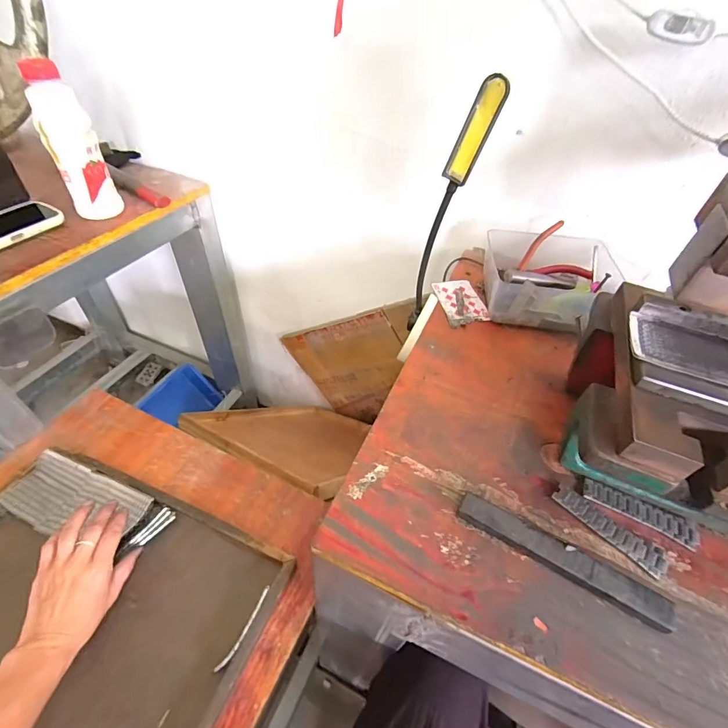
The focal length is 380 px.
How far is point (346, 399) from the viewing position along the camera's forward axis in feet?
3.340

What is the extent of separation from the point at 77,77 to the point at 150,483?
0.788 meters

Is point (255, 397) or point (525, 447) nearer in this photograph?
point (525, 447)

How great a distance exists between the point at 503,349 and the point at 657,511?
0.693ft

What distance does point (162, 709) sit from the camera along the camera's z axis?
380mm

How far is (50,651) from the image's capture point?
34.4 centimetres

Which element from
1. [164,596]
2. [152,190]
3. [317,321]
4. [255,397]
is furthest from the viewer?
[255,397]

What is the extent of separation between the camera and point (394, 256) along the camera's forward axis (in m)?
0.697

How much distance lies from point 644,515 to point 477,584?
0.160 meters

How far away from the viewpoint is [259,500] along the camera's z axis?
0.537m

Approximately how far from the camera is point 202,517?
505 millimetres

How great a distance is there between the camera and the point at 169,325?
1.190 meters

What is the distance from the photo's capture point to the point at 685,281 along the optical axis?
0.253 metres

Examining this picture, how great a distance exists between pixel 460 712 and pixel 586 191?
613 millimetres

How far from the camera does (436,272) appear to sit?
66.0 centimetres

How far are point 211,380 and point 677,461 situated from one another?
1.131 m

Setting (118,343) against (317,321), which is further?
(118,343)

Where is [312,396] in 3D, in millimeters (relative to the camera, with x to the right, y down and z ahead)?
(-151, 94, 1110)

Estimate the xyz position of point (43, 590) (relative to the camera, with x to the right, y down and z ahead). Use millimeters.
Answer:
(-317, 224, 378)

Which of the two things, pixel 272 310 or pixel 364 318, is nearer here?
pixel 364 318

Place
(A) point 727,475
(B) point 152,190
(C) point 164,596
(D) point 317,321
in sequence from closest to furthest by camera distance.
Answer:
(A) point 727,475 < (C) point 164,596 < (B) point 152,190 < (D) point 317,321

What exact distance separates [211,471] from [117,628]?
0.199 meters

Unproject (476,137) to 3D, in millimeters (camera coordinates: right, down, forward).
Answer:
(96, -194, 327)
